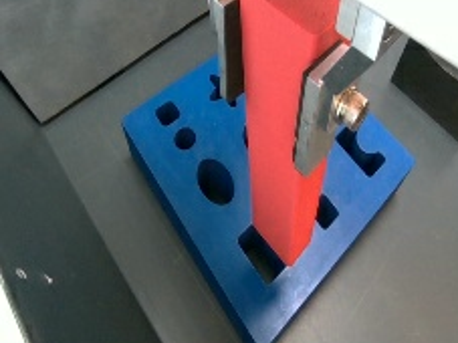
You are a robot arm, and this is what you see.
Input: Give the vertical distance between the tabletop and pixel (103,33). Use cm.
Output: ~3.5 cm
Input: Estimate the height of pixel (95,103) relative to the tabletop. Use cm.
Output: ~0.0 cm
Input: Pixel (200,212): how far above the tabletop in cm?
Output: ~4.9 cm
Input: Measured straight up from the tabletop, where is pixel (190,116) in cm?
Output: ~5.0 cm
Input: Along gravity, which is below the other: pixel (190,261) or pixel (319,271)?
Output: pixel (190,261)
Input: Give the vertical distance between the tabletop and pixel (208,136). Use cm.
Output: ~5.0 cm
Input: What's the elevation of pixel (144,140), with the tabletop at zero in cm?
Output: ~5.0 cm
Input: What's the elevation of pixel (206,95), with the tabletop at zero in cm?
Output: ~5.0 cm
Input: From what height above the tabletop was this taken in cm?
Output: ~31.6 cm
